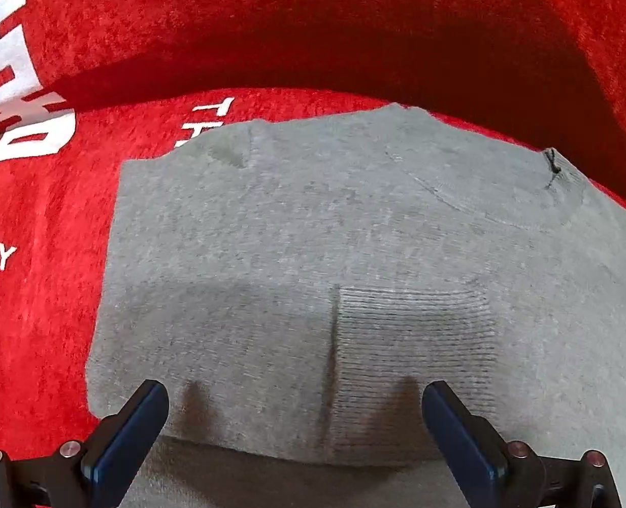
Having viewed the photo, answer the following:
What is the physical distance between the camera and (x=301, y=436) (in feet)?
0.388

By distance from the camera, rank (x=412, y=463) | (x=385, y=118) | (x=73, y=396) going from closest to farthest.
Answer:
(x=412, y=463), (x=73, y=396), (x=385, y=118)

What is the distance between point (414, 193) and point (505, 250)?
6.5 cm

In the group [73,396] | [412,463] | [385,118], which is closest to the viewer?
[412,463]

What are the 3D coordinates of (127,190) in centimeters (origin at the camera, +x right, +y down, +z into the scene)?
(-11.3, -4.2, 16.7)

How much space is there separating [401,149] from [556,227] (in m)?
0.122

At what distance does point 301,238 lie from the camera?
0.532 ft

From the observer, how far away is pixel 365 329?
141mm

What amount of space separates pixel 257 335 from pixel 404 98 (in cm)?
20.2

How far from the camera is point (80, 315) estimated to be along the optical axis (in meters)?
0.156

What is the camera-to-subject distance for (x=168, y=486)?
10.6 cm

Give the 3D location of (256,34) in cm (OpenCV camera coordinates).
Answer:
(-3.6, -15.3, 17.5)

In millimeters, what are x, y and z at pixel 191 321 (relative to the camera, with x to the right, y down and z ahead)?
(-57, 31, 138)

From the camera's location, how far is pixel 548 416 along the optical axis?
0.115 m

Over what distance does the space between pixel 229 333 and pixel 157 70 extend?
8.82 inches

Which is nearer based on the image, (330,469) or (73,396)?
(330,469)

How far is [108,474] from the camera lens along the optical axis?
5.4 cm

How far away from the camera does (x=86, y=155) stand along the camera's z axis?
8.90 inches

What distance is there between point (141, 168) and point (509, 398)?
0.809 feet

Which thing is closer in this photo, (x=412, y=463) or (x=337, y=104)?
(x=412, y=463)

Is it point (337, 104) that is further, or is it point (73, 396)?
point (337, 104)

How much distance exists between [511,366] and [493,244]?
7.1 centimetres

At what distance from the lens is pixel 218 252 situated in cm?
15.4
